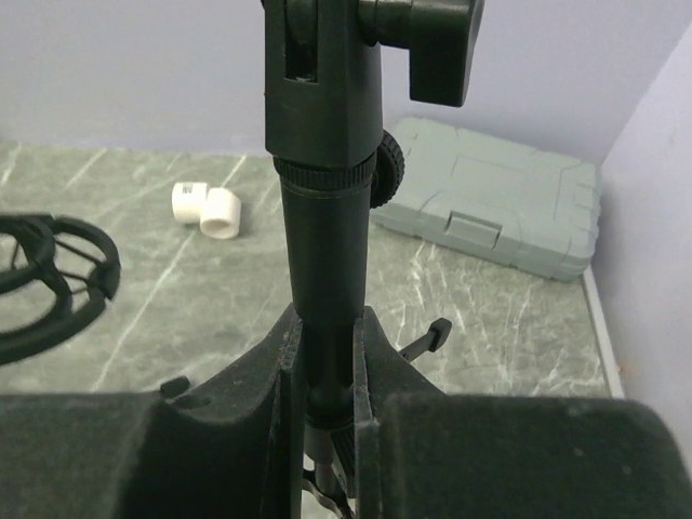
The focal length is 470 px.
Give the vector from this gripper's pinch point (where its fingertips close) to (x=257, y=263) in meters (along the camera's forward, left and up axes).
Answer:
(0.271, 0.075, 0.015)

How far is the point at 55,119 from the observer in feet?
1.586

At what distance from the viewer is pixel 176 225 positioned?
44.3 cm

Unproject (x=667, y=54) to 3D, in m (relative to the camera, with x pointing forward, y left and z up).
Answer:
(0.370, -0.259, 0.165)

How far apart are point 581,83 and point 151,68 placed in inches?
15.33

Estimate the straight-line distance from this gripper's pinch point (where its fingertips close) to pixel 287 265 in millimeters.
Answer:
275

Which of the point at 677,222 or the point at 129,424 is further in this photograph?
the point at 677,222

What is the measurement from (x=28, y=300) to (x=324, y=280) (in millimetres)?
395

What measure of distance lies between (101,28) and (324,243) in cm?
42.1

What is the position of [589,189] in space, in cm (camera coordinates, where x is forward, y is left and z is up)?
(41.0, -21.5, 6.2)

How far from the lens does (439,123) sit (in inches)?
17.92

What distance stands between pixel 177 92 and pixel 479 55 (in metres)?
0.285

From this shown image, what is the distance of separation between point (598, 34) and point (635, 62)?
1.69 inches

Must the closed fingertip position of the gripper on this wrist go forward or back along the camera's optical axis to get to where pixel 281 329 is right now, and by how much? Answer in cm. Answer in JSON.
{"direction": "back", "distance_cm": 3.0}

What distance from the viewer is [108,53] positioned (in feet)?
1.395

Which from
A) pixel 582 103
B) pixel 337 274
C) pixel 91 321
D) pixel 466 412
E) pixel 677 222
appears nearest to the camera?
pixel 466 412

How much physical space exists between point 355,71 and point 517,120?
416mm

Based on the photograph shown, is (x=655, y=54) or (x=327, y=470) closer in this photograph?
(x=327, y=470)

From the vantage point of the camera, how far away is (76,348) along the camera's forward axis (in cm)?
37.3

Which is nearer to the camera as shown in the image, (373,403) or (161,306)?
(373,403)

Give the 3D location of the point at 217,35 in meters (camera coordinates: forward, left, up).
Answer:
(0.407, 0.112, 0.195)

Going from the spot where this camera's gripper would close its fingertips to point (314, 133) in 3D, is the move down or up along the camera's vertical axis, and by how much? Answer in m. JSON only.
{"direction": "up", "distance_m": 0.040}

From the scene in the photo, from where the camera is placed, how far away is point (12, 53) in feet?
1.407

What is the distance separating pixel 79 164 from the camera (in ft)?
1.597

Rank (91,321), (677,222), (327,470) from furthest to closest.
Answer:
(677,222) > (91,321) > (327,470)

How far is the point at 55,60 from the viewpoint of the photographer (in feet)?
1.419

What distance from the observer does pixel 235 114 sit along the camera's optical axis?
1.557 ft
